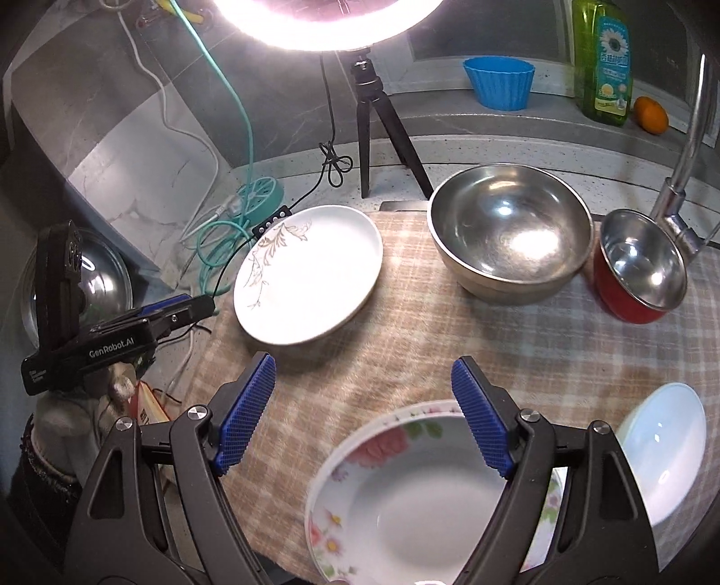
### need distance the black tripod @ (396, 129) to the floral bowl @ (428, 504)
My estimate is 37.9 centimetres.

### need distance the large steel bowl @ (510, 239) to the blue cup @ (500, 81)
My estimate is 24.2 centimetres.

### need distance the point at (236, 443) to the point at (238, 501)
My estimate is 23.2 centimetres.

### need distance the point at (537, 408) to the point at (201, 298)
My estimate is 28.2 centimetres.

